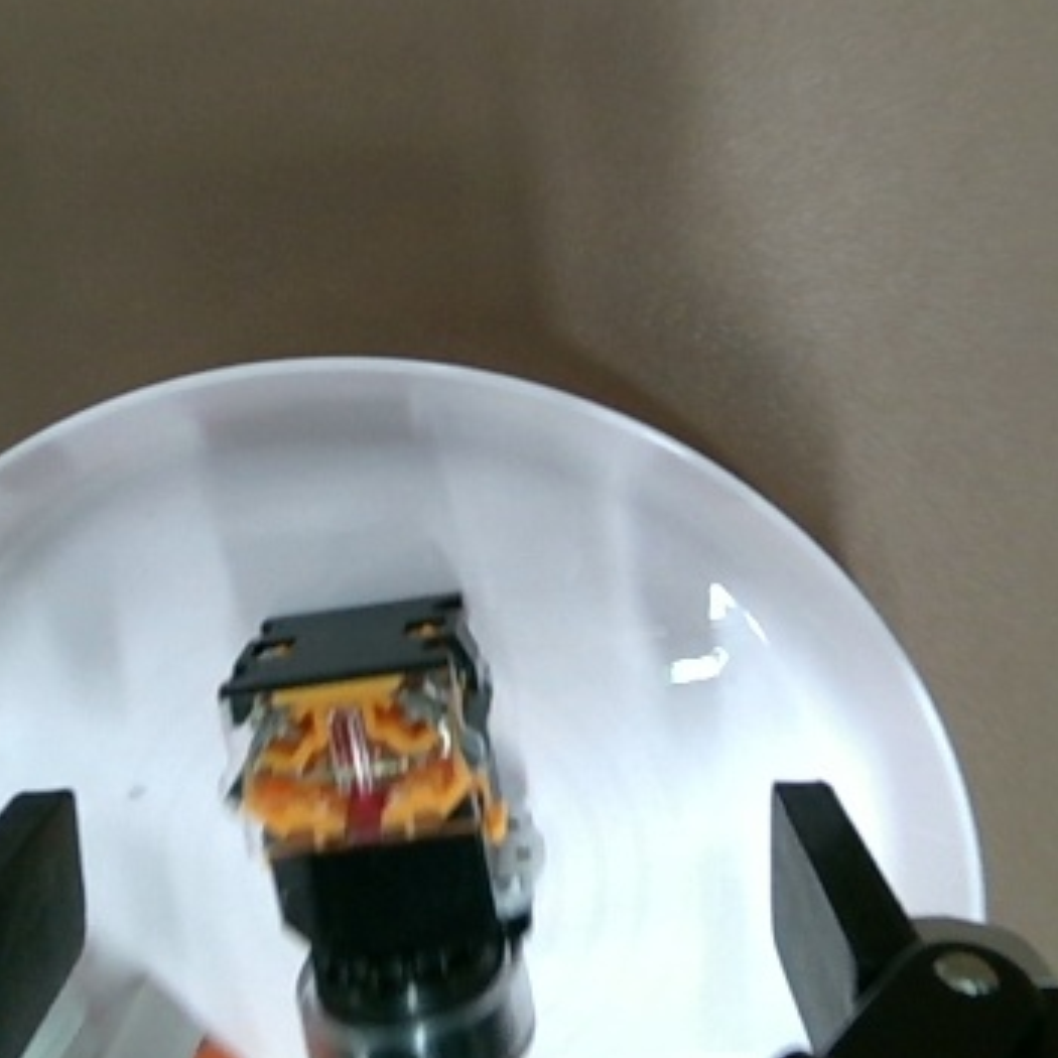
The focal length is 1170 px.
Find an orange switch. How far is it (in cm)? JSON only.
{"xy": [367, 763], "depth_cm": 15.7}
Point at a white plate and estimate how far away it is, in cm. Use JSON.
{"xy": [77, 557], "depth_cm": 17.9}
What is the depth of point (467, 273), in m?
0.18
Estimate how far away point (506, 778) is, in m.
0.19
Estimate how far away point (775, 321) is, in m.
0.18
